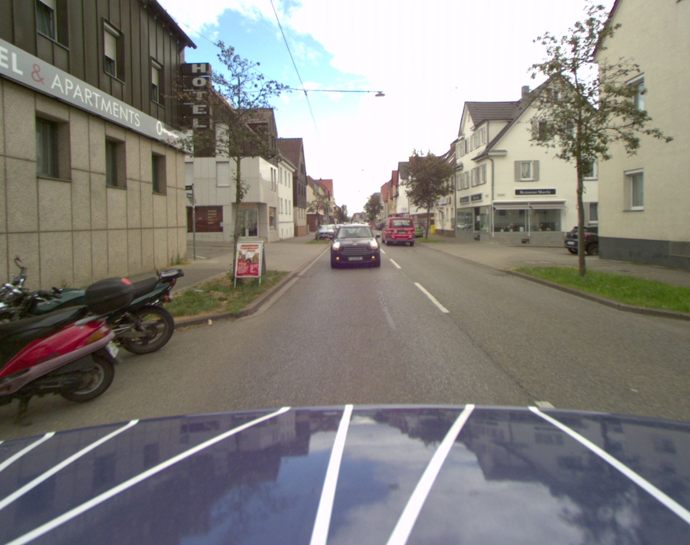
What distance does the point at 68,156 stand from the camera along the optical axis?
7874 millimetres

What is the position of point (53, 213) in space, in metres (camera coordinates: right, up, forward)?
(-6.21, 1.27, 7.62)

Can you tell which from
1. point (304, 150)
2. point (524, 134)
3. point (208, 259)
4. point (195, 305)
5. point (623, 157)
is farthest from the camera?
point (304, 150)

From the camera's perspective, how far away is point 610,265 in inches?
439

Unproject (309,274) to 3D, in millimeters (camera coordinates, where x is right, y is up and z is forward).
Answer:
(-1189, -18, 12216)

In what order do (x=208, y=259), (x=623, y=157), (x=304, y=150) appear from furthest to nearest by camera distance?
(x=304, y=150)
(x=208, y=259)
(x=623, y=157)

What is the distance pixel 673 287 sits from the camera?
25.3ft

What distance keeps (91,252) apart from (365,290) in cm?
670

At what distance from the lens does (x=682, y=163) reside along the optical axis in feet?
31.3

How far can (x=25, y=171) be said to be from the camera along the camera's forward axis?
22.6 feet

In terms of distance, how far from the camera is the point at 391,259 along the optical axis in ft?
49.2

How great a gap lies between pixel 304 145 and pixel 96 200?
125 ft

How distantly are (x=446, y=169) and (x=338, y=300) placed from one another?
24.2 m

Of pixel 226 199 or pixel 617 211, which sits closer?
pixel 617 211

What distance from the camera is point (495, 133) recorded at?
2397cm

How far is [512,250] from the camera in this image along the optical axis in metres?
17.4

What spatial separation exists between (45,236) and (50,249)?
295mm

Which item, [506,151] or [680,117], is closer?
[680,117]

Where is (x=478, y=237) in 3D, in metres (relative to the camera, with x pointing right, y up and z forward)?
(10.21, 2.74, 27.08)

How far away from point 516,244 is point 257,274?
17.6 metres

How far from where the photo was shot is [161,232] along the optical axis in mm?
11932

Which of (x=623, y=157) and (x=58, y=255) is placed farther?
(x=623, y=157)

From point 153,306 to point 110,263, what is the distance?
6.61 m
